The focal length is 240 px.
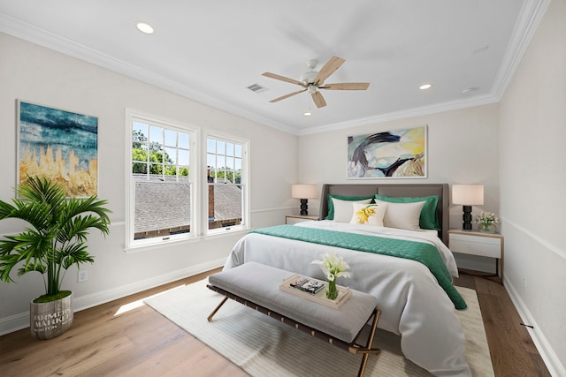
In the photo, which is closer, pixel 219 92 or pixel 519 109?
pixel 519 109

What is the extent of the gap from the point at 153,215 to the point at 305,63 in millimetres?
2683

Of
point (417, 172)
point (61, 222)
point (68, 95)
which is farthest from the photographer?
point (417, 172)

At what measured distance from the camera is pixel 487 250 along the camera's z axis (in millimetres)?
3160

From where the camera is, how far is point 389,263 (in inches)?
75.4

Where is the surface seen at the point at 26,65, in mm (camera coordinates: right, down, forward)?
(-2340, -1120, 2154)

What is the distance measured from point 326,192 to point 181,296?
3.26 meters

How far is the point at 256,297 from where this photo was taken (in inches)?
74.3

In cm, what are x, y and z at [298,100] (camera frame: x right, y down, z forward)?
(24, -139, 371)

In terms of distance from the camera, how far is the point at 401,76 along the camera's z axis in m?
2.94

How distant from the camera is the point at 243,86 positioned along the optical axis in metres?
3.26

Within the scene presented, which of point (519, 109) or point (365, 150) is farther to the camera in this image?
point (365, 150)

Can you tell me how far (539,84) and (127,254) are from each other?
4348 millimetres

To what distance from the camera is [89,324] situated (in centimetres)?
220

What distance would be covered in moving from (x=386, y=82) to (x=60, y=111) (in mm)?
3692

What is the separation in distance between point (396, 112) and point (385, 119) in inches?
9.2

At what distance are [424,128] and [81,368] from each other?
5081mm

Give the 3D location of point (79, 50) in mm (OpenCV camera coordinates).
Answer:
(-2069, -1400, 2400)

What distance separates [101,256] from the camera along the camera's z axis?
8.48ft

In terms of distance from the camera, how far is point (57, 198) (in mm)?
2088

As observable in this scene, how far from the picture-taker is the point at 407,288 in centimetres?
176

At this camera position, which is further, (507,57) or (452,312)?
(507,57)

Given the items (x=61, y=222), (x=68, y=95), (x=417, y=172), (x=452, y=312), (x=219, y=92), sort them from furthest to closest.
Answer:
(x=417, y=172) → (x=219, y=92) → (x=68, y=95) → (x=61, y=222) → (x=452, y=312)
